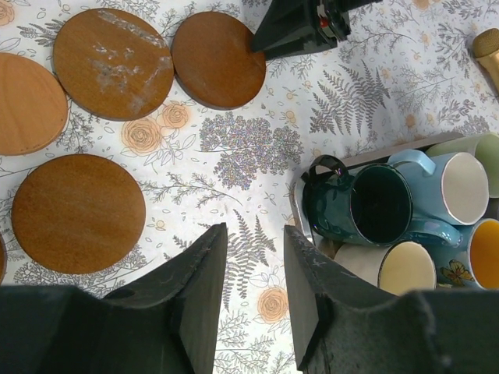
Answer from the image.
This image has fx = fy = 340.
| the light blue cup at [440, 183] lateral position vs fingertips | right: 0.20m |
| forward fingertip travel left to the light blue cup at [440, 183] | 0.15m |
